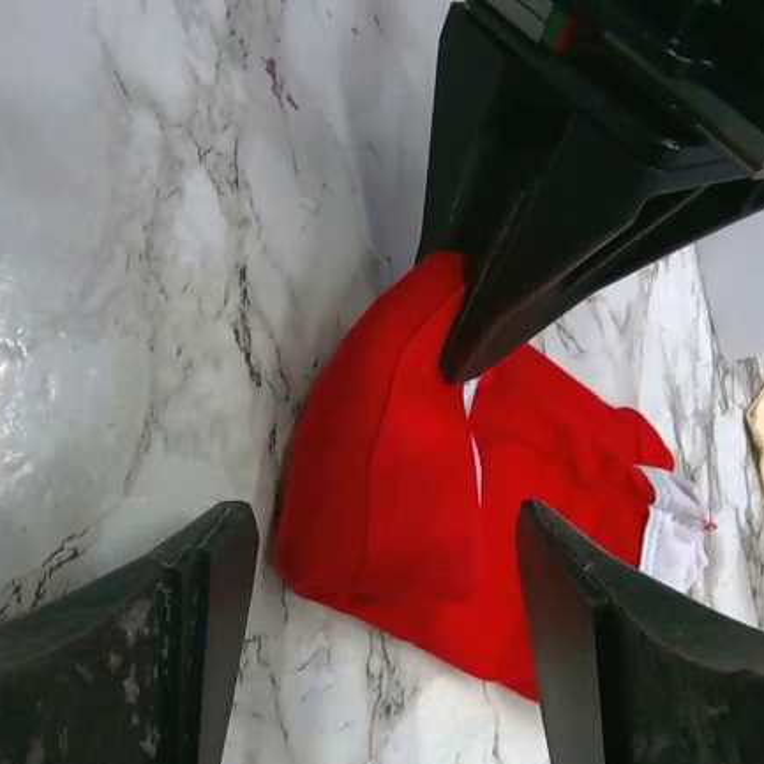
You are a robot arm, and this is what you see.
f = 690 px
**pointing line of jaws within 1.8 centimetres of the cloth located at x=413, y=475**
yes

